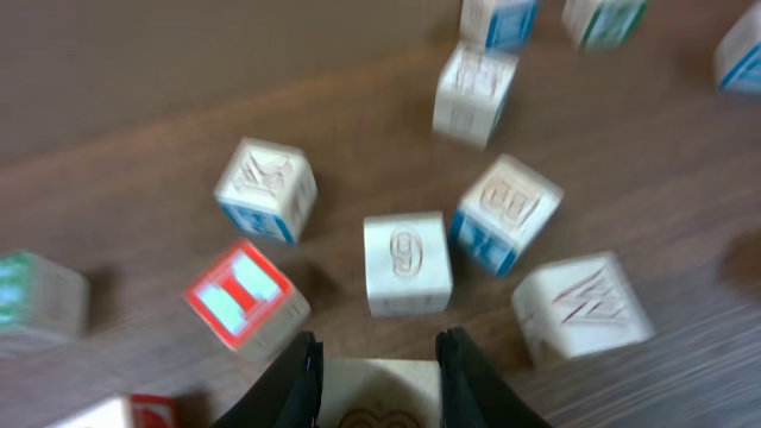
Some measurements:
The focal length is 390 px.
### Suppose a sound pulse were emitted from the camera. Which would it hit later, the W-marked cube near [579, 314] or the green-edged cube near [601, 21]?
the green-edged cube

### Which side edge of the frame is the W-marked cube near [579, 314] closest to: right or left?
right

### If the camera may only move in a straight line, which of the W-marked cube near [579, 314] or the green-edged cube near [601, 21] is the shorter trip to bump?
the W-marked cube

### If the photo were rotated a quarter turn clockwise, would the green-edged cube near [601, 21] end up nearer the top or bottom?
bottom

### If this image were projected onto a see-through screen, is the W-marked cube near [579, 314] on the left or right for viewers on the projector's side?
right

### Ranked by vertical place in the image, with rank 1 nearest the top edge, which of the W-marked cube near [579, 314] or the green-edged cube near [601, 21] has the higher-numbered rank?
the W-marked cube

